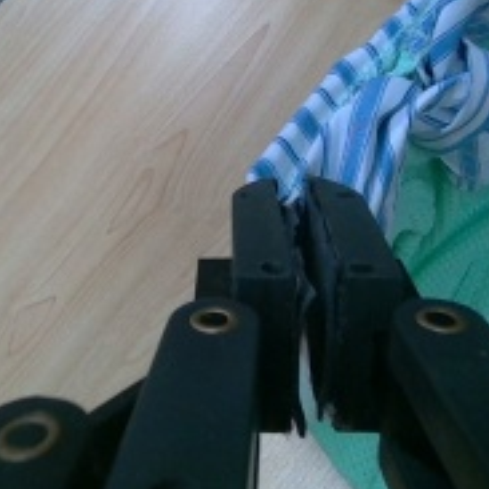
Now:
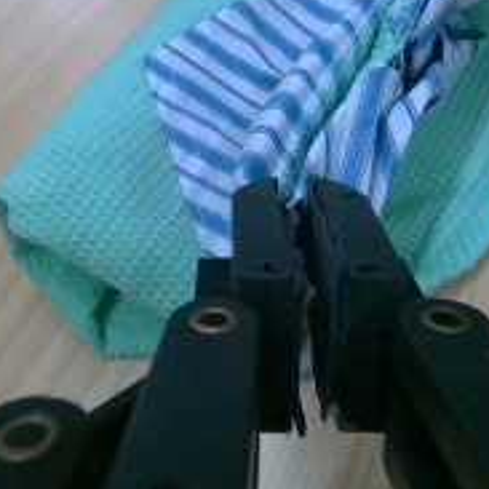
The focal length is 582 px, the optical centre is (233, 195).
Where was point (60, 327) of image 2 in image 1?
out of view
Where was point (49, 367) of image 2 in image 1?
out of view
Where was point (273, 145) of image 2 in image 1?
moved
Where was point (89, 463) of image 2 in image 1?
on the gripper
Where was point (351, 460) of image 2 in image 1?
out of view
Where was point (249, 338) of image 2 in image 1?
on the gripper
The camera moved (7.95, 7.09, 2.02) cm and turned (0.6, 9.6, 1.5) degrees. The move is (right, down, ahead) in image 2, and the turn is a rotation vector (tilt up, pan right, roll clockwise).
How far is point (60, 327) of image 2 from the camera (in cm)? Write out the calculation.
Match in image 1: out of view, so can't triangulate
Depth by eye ≈ 16.5 cm
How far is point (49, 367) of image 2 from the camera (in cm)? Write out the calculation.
Match in image 1: out of view, so can't triangulate
Depth by eye ≈ 16.1 cm
